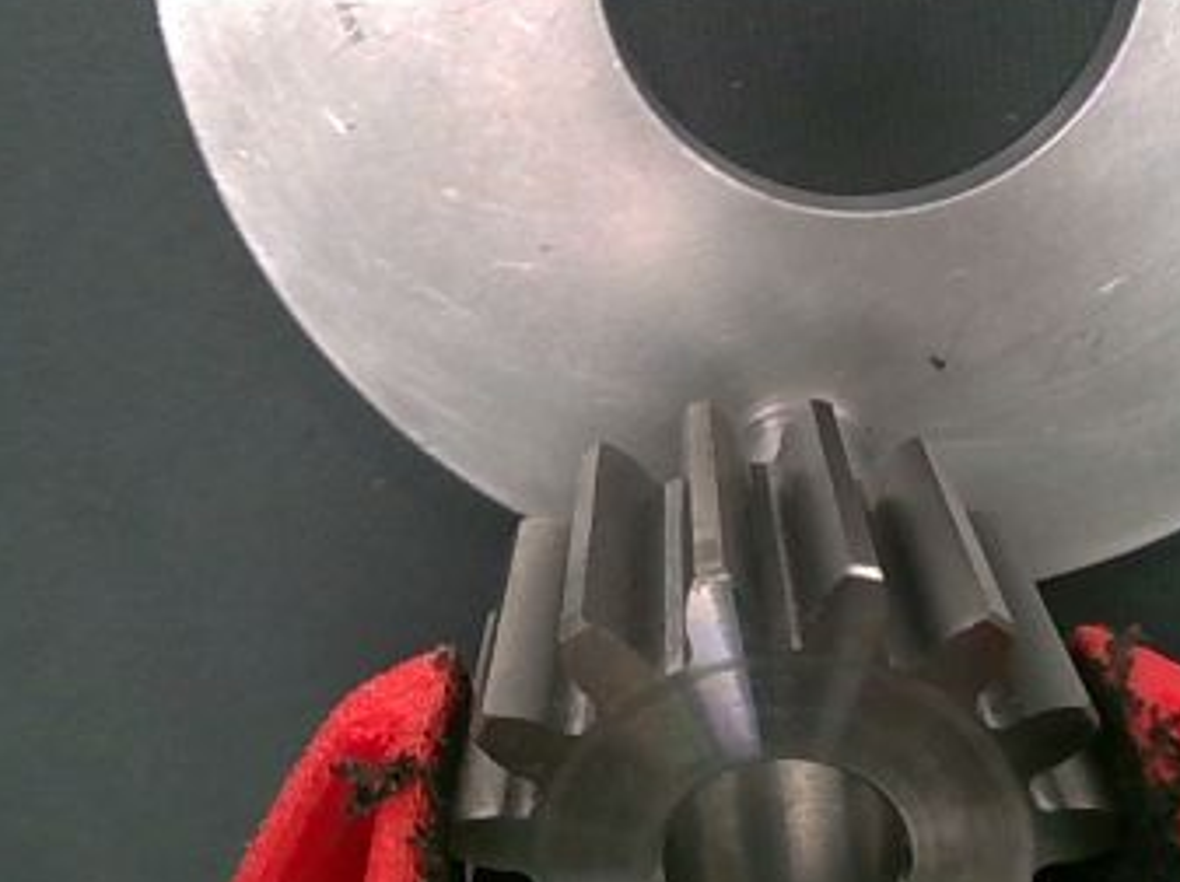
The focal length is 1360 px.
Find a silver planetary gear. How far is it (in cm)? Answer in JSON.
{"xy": [782, 764], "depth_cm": 8.3}
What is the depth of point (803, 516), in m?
0.089
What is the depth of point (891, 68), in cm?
13.2
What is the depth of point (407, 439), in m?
0.150
